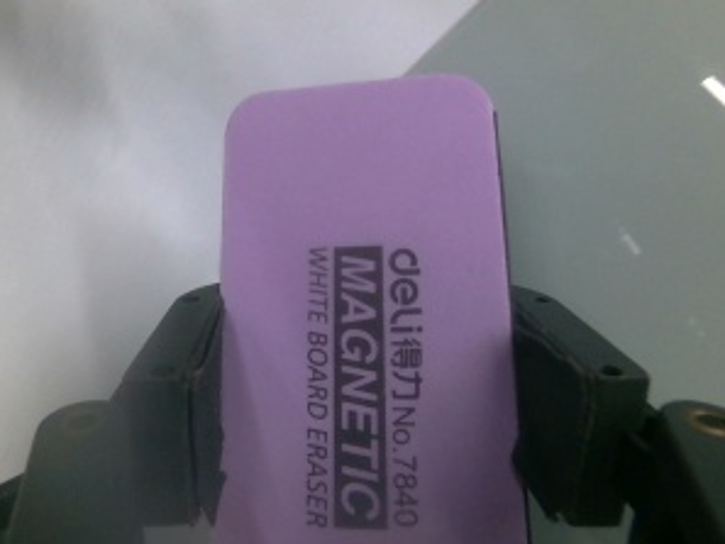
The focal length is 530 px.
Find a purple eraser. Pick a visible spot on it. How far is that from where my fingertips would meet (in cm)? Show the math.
Where the fingertips would meet: pixel (353, 323), depth ~ 11.2 cm
Purple eraser: pixel (374, 498), depth ~ 7.4 cm
Ahead = object depth - fingertip depth = 7.4 - 11.2 = -3.8 cm
Right of the fingertips ~ 0.0 cm
Down from the fingertips ~ 2.2 cm
Total distance = sqrt(ahead**2 + right**2 + down**2) = sqrt((-3.8)**2 + 0.0**2 + 2.2**2) = 4.4 cm
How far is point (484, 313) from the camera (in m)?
0.08
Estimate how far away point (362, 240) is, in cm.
8.2
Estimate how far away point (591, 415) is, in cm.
6.4
